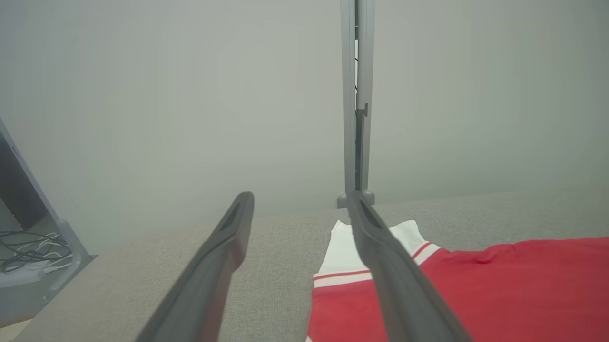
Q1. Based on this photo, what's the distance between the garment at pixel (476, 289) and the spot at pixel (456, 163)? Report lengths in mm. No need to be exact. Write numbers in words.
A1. five hundred forty-one millimetres

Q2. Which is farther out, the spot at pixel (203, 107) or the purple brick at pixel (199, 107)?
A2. no purple brick in this image

